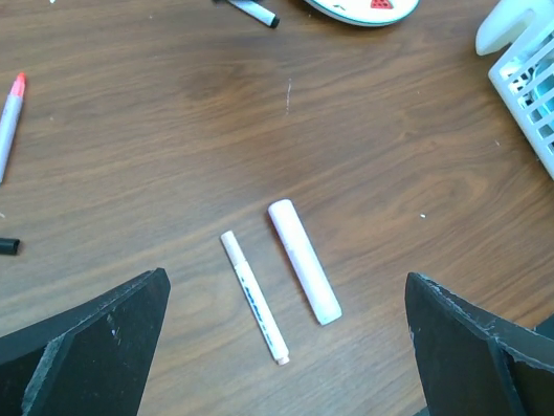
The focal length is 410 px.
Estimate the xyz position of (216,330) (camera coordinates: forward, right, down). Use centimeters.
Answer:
(34.3, -5.0, 10.2)

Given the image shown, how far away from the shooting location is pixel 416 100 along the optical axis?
19.01 inches

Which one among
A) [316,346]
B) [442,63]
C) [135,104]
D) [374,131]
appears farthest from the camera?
[442,63]

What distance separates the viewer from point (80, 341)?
93mm

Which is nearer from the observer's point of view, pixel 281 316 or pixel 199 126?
pixel 281 316

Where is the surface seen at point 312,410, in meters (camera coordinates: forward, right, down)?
(0.340, 0.030, 0.171)

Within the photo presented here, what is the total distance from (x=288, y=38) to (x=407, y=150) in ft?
0.609

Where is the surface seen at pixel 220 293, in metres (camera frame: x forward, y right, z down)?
(0.353, -0.048, 0.074)

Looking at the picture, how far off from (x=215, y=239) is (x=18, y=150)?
0.581 feet

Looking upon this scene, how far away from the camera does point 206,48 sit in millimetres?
432

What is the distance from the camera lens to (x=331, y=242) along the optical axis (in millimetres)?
394

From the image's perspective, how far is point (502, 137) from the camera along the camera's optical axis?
50.0cm

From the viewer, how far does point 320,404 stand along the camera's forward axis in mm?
343

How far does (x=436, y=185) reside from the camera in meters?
0.448

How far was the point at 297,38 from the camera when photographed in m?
0.467

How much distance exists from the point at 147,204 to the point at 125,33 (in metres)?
0.182

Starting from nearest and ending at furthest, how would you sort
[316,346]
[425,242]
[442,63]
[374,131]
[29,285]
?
[29,285], [316,346], [425,242], [374,131], [442,63]

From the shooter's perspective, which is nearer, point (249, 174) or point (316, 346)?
point (316, 346)

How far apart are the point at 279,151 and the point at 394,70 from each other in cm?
19.4

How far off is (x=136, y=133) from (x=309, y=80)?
19.2 cm

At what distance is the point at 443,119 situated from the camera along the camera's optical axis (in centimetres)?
48.4

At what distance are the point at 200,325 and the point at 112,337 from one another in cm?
24.3

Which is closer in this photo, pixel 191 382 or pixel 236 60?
pixel 191 382
